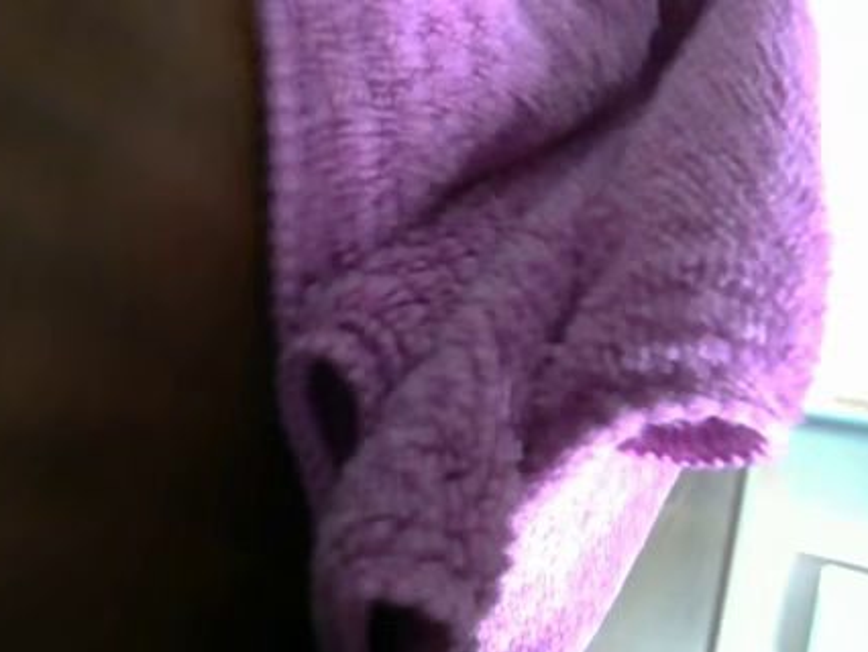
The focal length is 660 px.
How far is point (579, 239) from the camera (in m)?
0.101
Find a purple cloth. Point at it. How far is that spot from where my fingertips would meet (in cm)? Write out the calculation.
Where the fingertips would meet: at (363, 601), depth: about 9.5 cm
Purple cloth: at (549, 212), depth: about 10.2 cm
Ahead = object depth - fingertip depth = 10.2 - 9.5 = 0.7 cm
Right of the fingertips: about 2.9 cm
Down from the fingertips: about -5.8 cm
Straight-line distance = sqrt(ahead^2 + right^2 + down^2) = sqrt(0.7^2 + 2.9^2 + (-5.8)^2) = 6.5 cm
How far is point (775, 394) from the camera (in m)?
0.090
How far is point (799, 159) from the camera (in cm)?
9.6
